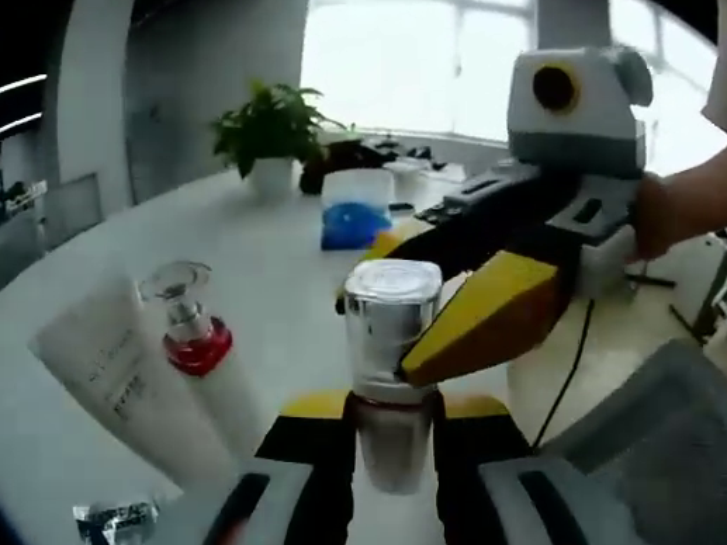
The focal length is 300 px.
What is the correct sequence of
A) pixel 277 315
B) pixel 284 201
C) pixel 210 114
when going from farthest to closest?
pixel 210 114
pixel 284 201
pixel 277 315

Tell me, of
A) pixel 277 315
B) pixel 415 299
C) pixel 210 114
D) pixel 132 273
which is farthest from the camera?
pixel 210 114

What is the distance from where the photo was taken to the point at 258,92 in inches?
28.30

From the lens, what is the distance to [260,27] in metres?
1.68

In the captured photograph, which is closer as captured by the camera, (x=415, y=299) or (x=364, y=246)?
(x=415, y=299)

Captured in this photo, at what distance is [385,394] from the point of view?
0.09 meters

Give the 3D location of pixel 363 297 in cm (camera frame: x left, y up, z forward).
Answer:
(0.0, -0.7, 8.2)

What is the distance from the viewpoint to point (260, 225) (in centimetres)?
64.8

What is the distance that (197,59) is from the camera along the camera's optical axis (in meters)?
1.83

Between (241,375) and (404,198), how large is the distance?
0.74m

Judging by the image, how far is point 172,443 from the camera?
0.11 meters

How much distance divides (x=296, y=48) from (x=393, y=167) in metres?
1.71

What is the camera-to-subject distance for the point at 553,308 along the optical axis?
7.4 centimetres

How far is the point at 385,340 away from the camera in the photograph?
8.2cm

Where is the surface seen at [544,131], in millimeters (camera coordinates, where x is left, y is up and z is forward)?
(-91, 71, 118)

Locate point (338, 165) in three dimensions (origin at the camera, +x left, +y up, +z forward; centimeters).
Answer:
(8.7, 35.7, 94.6)

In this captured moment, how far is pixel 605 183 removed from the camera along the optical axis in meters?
0.10

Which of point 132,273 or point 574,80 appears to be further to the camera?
point 132,273

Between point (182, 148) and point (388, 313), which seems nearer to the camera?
point (388, 313)

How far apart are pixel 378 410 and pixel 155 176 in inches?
132.59

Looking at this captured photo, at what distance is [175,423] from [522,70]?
251 mm

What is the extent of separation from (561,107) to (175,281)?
210 millimetres

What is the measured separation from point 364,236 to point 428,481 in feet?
1.34
